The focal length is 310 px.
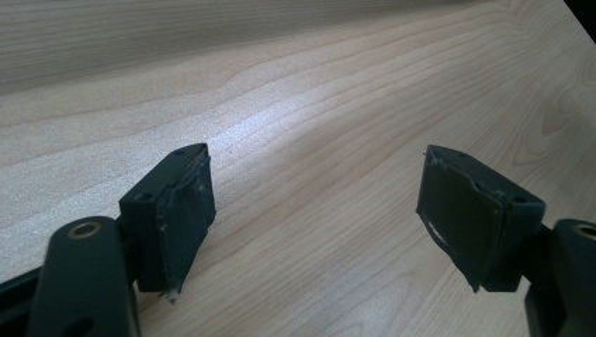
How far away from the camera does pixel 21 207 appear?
95 millimetres

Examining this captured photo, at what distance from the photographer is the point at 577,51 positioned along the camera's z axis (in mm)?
380

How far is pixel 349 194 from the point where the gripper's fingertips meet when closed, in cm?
4.4

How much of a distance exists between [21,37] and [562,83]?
0.441 m

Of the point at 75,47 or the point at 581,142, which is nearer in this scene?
the point at 75,47

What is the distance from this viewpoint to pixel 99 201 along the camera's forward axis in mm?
104

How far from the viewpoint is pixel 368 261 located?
14.3cm

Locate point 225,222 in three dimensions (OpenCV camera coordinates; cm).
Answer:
(-2.9, 2.1, 12.1)

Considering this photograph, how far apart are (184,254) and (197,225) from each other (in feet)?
0.035

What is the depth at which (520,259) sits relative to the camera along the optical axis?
0.242 ft

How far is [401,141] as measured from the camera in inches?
7.13

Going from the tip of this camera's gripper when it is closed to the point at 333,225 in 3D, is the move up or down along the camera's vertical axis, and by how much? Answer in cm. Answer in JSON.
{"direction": "down", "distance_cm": 2.4}

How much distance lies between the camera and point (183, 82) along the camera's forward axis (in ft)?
0.437

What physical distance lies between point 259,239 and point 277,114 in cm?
6.1

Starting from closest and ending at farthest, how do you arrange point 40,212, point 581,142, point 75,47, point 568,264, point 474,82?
1. point 568,264
2. point 40,212
3. point 75,47
4. point 474,82
5. point 581,142

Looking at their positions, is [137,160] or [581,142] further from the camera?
[581,142]

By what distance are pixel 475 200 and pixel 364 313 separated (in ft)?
0.261

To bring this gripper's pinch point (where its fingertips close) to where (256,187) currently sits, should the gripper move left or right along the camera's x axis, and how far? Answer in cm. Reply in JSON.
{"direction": "left", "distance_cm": 2.8}

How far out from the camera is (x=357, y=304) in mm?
133

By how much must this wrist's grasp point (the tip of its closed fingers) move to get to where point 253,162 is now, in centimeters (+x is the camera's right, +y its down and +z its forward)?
(-2.9, -0.5, 2.3)

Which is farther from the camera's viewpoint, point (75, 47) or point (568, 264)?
point (75, 47)

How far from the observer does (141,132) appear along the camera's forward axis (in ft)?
0.388

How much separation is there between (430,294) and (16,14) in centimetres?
21.3

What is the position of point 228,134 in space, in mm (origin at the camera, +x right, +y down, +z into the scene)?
(-31, -15, 134)

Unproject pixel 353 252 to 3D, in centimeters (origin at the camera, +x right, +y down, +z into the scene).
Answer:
(2.6, 3.9, 14.1)

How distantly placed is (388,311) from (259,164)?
0.291ft

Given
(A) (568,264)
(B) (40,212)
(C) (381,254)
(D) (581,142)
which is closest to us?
(A) (568,264)
